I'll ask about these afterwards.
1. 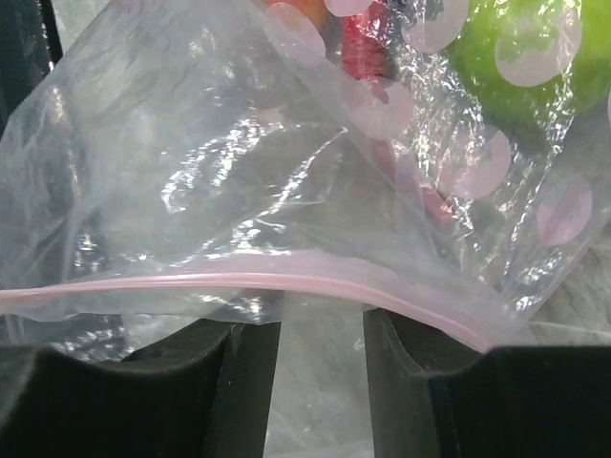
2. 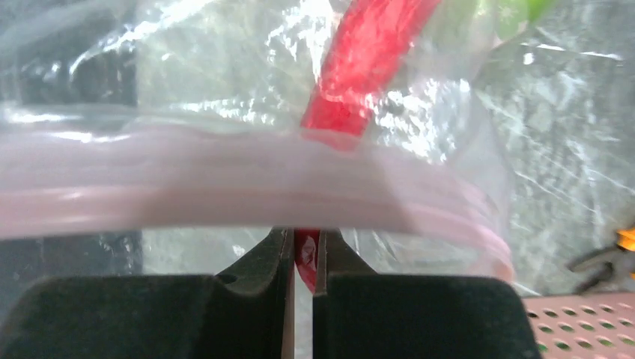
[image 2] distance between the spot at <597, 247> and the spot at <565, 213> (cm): 4.4
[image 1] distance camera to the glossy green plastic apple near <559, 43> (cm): 12.7
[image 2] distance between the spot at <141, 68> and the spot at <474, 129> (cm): 22.6
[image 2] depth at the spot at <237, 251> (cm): 24.9
